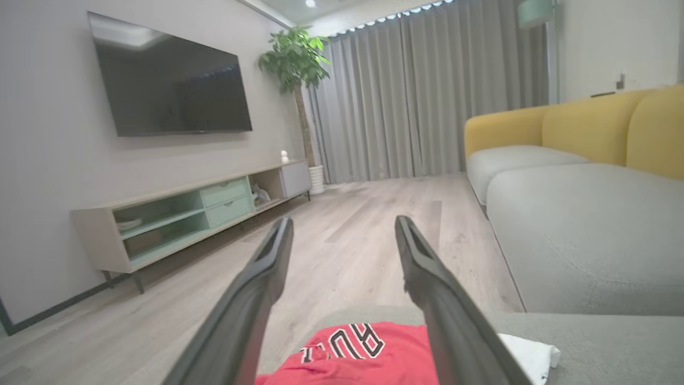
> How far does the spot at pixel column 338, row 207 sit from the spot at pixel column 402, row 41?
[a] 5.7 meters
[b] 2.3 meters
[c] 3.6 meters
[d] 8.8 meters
b
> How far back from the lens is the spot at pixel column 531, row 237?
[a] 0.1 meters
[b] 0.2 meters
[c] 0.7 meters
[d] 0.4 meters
c
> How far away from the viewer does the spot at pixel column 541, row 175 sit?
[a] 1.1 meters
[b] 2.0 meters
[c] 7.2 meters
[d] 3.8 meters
a
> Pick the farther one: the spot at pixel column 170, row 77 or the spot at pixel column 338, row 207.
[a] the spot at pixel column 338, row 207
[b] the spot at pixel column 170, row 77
a
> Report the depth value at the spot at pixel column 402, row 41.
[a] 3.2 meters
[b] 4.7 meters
a
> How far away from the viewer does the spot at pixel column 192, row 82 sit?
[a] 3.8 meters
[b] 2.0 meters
b
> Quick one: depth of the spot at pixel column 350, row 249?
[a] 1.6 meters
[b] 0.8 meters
a
